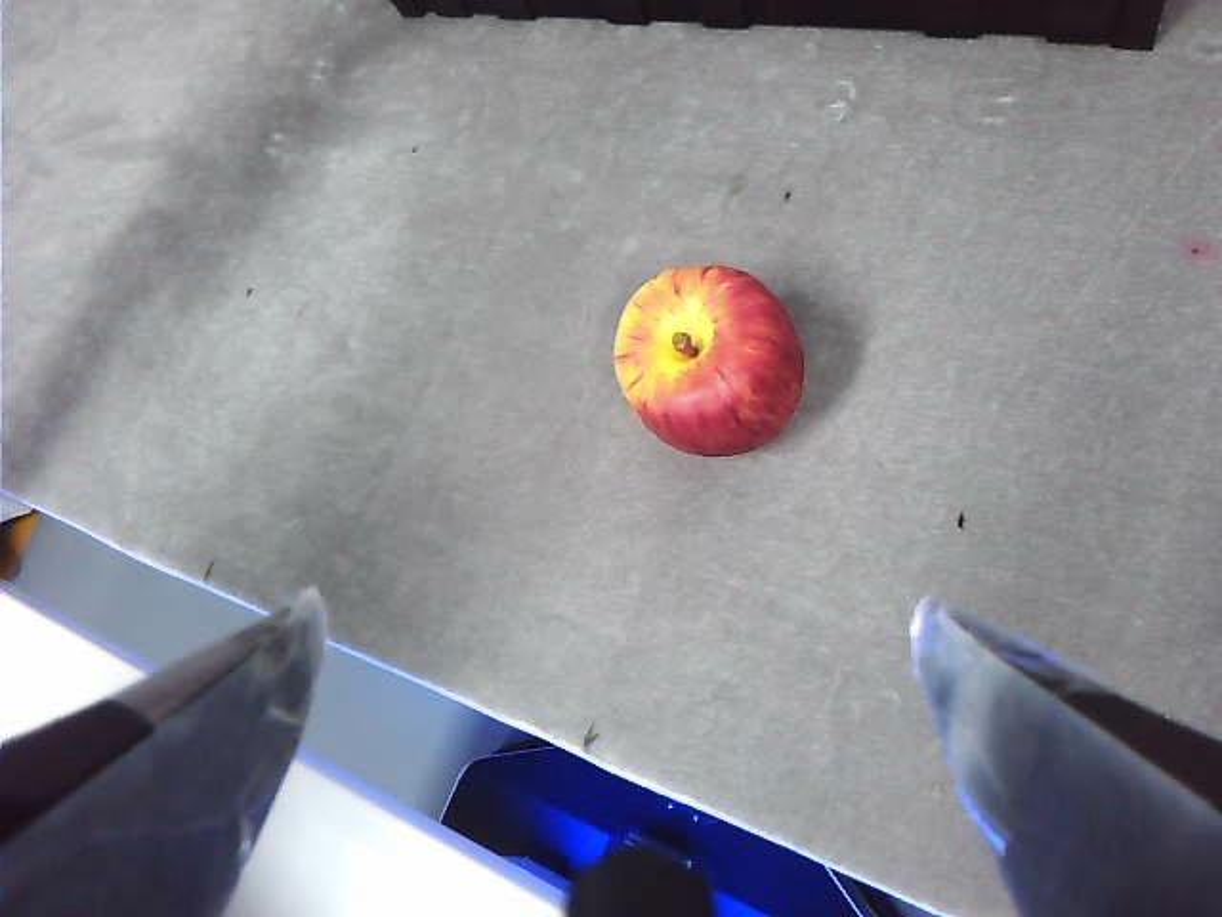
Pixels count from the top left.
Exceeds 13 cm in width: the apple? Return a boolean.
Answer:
False
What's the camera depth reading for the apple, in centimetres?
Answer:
In this image, the depth of the apple is roughly 30.3 cm.
